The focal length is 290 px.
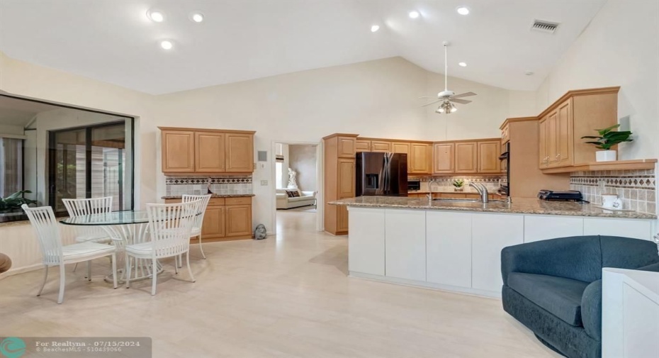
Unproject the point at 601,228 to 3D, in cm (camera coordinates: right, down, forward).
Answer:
(226, 41, 242)

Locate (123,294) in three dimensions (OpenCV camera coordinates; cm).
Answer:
(-206, 115, 292)

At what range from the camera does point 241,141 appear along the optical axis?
5.43 meters

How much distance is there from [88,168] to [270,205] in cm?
301

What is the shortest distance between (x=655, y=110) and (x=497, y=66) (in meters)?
3.25

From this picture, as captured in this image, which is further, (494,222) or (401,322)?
(494,222)

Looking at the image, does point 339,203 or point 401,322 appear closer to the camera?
point 401,322

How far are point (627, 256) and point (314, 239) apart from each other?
4209 mm

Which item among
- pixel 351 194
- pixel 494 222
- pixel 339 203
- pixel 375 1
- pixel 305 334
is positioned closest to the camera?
pixel 305 334

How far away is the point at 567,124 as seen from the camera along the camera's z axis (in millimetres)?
3045

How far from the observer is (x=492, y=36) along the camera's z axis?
4117 millimetres

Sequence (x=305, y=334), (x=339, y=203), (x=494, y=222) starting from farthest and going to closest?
(x=339, y=203), (x=494, y=222), (x=305, y=334)

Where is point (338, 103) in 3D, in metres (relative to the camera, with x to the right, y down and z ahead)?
(0.19, -1.66, 6.38)

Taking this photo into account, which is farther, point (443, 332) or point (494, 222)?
point (494, 222)

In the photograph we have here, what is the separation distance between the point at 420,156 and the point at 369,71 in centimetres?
228

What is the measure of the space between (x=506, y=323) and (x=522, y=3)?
330cm

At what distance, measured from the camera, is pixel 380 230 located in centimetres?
325

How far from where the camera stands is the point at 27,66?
3.57 metres

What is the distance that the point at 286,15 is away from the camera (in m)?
3.92

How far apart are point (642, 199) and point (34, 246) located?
21.7ft

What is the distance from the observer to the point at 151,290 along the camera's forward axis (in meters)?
2.98

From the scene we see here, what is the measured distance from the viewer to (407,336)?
213 centimetres

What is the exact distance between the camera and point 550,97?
4.78 m
